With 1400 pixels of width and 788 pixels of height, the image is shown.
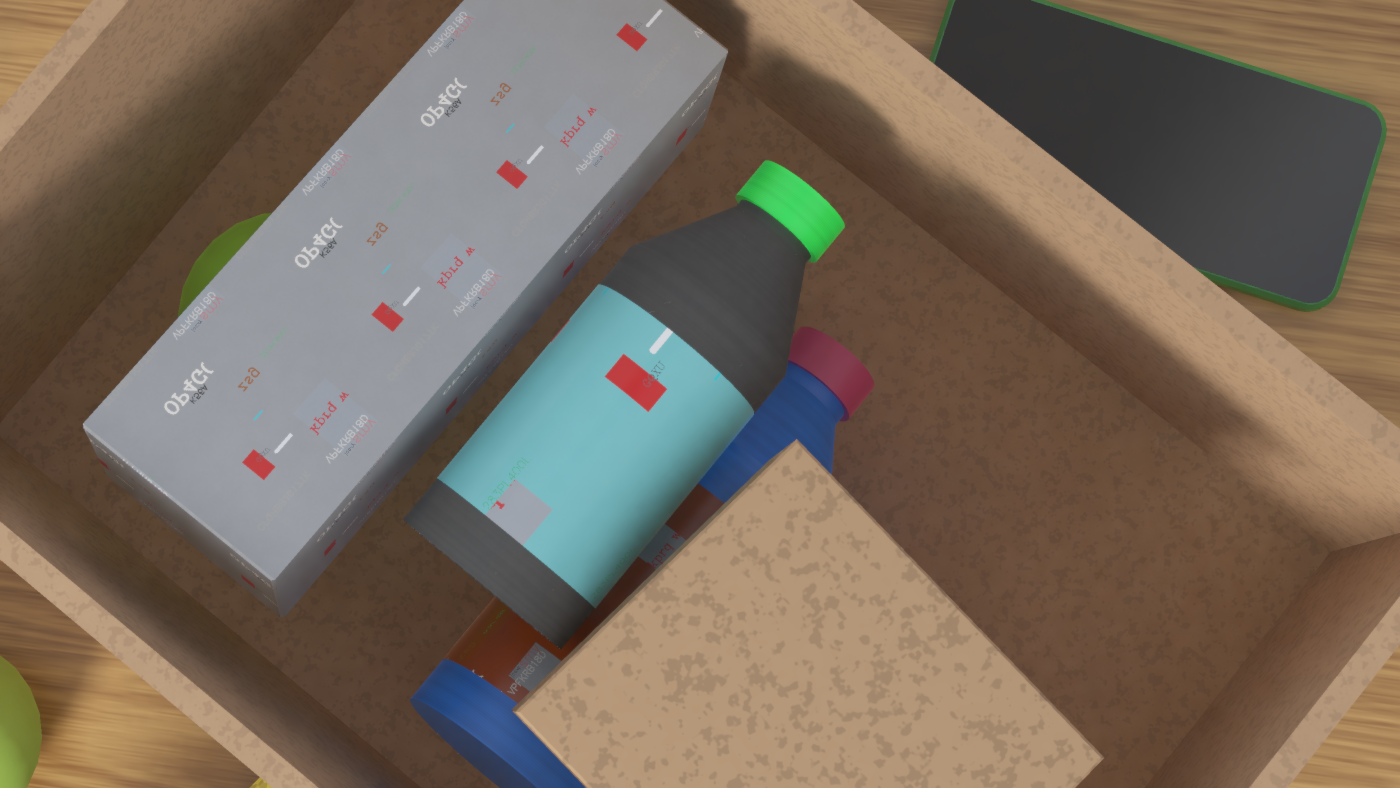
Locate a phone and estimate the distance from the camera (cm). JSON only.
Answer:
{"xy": [1181, 140], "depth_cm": 88.6}

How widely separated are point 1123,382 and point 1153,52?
0.362 ft

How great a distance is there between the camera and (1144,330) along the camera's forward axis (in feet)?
2.581

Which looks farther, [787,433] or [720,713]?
[787,433]

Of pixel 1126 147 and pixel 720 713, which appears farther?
pixel 1126 147

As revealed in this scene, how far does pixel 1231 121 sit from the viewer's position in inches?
34.88

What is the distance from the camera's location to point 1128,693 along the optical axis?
871 mm

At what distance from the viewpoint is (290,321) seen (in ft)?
2.463

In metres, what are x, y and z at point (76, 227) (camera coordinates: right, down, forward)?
(-0.190, -0.051, 0.822)

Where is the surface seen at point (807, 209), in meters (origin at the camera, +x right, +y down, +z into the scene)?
(0.030, -0.052, 0.762)

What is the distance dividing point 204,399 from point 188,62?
120mm

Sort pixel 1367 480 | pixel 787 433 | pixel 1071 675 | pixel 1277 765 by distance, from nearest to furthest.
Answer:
1. pixel 1277 765
2. pixel 1367 480
3. pixel 787 433
4. pixel 1071 675

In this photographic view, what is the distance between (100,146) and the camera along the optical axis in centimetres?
79.2

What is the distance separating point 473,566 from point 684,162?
211 mm

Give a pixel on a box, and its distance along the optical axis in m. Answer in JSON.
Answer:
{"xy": [798, 665], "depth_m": 0.710}

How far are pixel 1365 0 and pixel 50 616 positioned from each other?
1.575 feet

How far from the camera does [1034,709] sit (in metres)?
0.714

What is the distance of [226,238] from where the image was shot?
83.8cm

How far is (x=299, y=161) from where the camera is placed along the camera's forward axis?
0.897m
